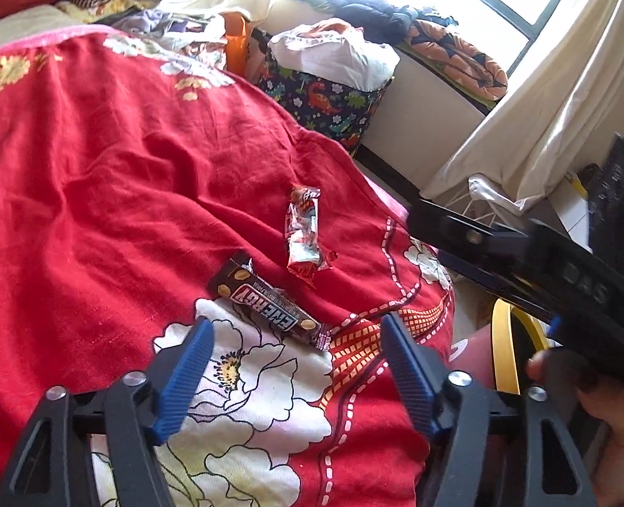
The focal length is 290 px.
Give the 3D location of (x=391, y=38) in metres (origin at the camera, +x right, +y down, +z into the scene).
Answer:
(0.387, -0.985, 1.035)

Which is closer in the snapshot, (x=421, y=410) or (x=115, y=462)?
(x=115, y=462)

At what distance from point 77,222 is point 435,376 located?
200mm

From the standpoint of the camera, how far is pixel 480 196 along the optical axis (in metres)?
1.030

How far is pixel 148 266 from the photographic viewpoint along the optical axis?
0.149 metres

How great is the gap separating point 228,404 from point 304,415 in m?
0.043

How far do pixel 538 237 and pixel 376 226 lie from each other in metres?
0.203

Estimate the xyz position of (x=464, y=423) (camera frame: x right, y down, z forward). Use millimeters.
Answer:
(41, 44, 59)

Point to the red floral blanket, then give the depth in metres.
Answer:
(105,186), 0.155 metres

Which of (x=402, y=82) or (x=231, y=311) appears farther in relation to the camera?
(x=402, y=82)

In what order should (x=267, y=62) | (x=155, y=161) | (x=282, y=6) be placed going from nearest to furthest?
(x=155, y=161) < (x=267, y=62) < (x=282, y=6)

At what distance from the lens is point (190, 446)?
0.103 m

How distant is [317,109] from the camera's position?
100.3 cm

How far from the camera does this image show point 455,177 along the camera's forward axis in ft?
3.781

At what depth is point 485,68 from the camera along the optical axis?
971mm

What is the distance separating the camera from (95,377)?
97 millimetres

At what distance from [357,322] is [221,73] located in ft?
1.234

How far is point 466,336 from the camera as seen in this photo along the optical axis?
1092 millimetres
